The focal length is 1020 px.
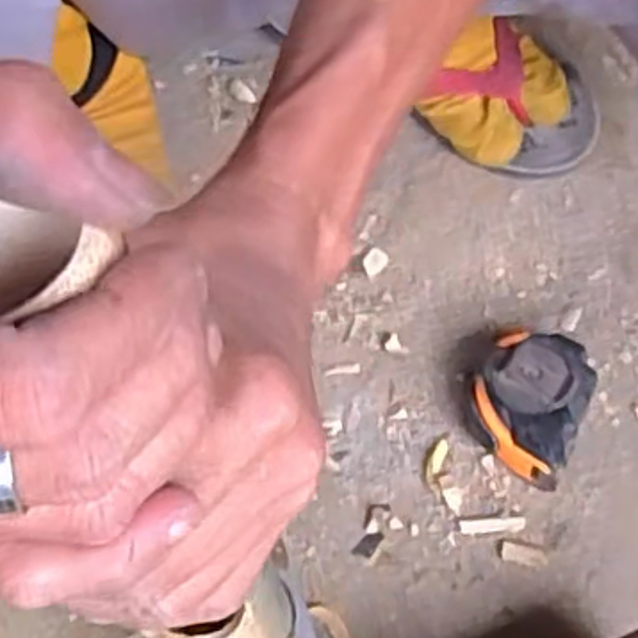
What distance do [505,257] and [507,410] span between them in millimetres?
118

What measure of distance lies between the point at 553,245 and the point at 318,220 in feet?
1.035

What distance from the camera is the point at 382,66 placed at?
0.299 metres

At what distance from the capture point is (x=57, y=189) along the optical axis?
176 mm

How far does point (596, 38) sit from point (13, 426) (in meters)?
0.567

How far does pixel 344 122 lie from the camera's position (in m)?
0.296

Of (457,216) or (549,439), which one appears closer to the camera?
(549,439)

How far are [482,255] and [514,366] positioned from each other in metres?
0.096

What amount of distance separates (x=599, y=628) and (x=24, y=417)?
0.366 m

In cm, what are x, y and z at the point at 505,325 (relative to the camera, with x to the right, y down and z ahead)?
(10.3, 0.3, 55.7)

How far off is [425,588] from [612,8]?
272 millimetres

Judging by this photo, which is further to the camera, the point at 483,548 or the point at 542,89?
the point at 542,89

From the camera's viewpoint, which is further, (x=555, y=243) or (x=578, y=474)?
(x=555, y=243)

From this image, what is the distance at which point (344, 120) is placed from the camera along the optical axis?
295mm

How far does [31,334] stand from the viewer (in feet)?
0.543

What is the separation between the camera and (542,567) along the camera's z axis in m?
0.478

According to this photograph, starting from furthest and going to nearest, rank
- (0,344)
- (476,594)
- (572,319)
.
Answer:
(572,319), (476,594), (0,344)

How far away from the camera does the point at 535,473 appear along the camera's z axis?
0.486 meters

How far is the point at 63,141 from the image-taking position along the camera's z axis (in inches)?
6.92

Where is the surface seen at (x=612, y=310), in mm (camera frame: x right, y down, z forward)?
(161, -4, 554)

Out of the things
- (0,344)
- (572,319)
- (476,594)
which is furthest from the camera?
(572,319)

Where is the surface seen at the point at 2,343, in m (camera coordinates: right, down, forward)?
(-0.050, 0.004, 0.164)

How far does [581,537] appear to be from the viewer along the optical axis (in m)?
0.485
